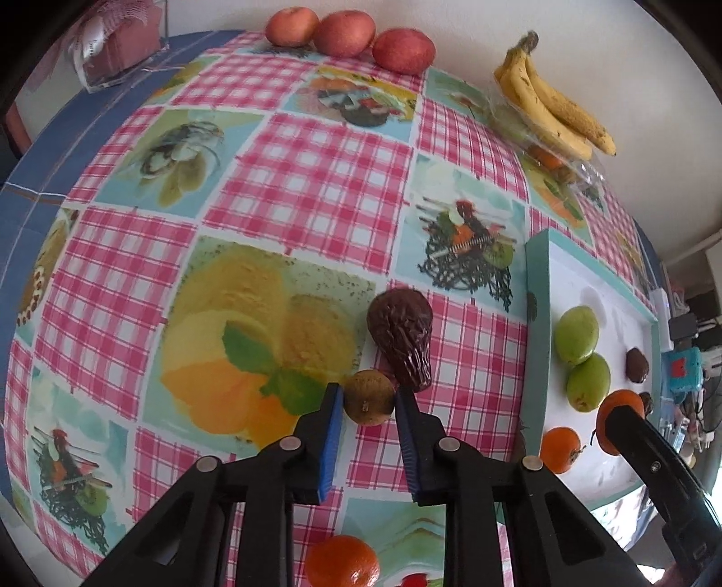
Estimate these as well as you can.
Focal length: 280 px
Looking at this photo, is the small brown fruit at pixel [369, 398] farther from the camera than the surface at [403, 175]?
No
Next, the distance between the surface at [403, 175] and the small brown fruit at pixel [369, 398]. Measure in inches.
6.2 in
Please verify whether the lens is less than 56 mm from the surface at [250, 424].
No
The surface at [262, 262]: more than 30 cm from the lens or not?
No
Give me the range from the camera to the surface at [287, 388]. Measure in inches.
5.2 in
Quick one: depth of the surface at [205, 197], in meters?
0.145 m
